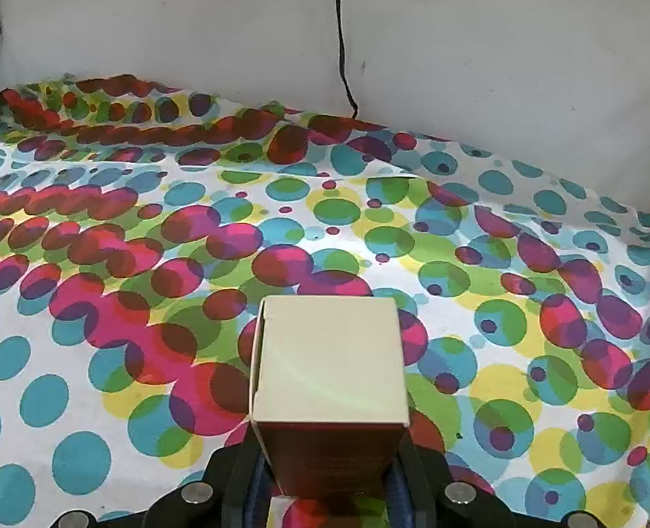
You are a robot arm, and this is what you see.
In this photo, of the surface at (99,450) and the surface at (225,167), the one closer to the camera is the surface at (99,450).
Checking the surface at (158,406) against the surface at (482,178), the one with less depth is the surface at (158,406).
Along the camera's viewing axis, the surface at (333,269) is 18.6 cm out.
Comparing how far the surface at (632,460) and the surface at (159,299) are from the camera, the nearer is the surface at (632,460).
